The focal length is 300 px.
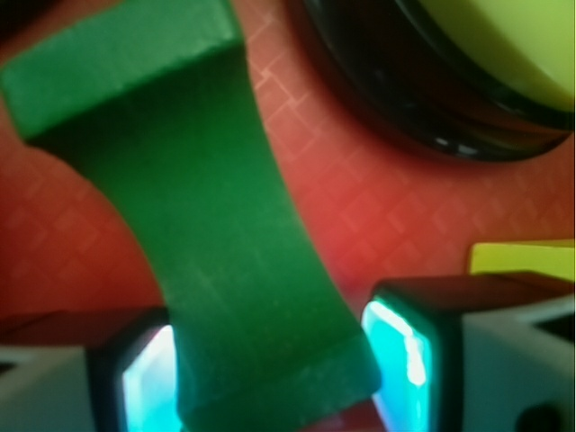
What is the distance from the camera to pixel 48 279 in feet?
0.226
